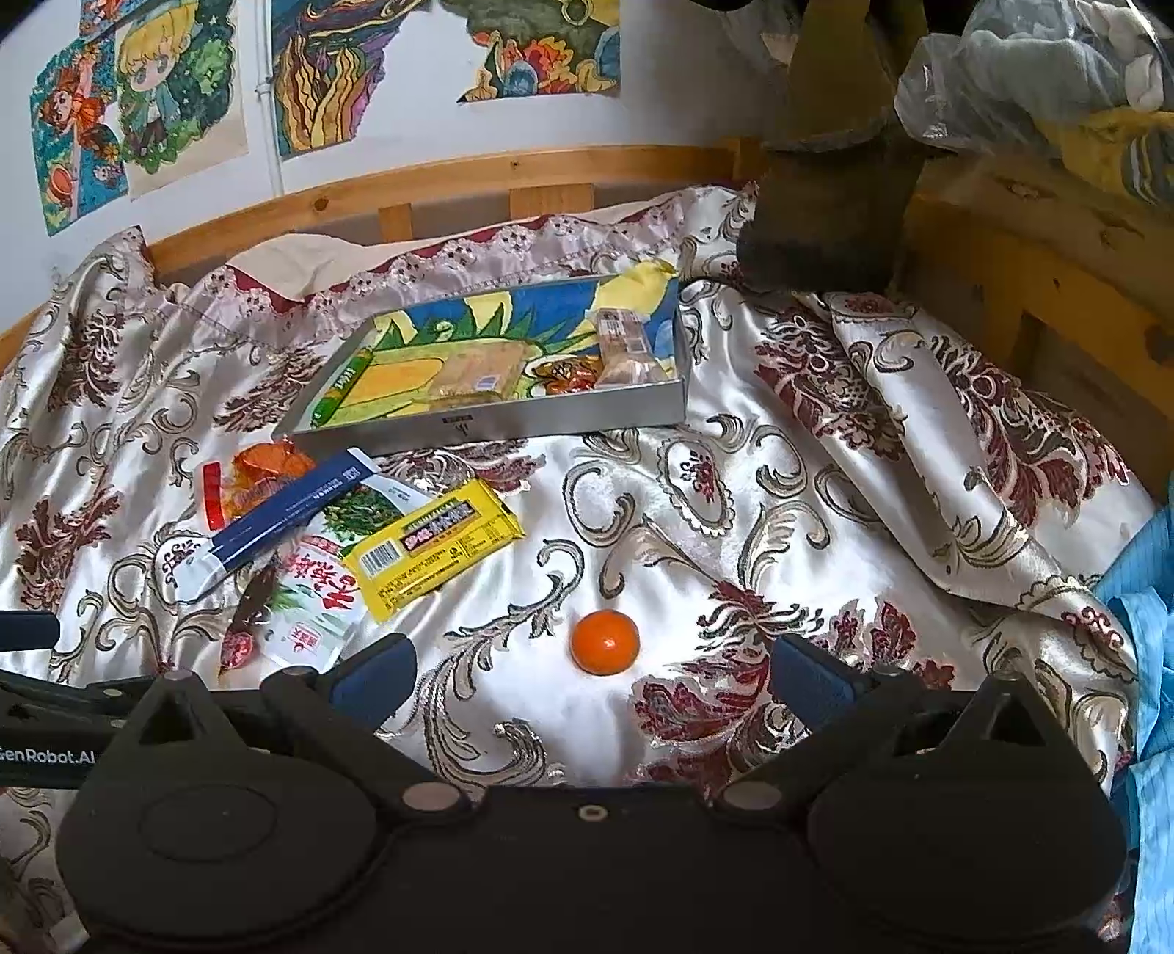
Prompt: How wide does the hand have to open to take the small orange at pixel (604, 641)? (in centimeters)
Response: Around 3.6 centimeters

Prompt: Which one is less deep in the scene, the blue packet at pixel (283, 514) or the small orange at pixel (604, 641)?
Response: The small orange

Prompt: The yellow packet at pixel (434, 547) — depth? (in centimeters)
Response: Around 33.4 centimeters

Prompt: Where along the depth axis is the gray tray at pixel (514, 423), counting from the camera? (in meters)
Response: Around 0.399 meters

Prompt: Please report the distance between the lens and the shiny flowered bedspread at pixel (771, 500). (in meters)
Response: Around 0.347 meters

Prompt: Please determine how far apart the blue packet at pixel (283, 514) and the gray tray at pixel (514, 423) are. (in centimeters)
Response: Around 18.3 centimeters

